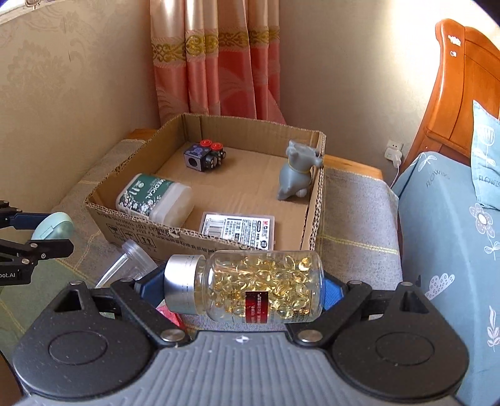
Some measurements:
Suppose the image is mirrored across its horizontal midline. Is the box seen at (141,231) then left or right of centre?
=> left
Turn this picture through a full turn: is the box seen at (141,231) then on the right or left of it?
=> left
